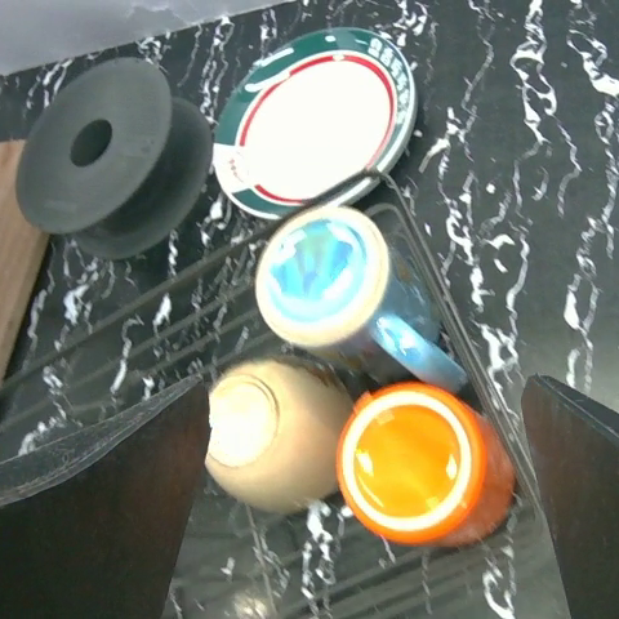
When a scanner sweeps this picture from top to bottom, does it reach the blue mug earlier than the orange cup?
A) no
B) yes
B
Suppose you tipped the photo onto its side so its top edge faced right. Which of the orange cup or the blue mug would sit nearer the left edge?
A) the orange cup
B) the blue mug
A
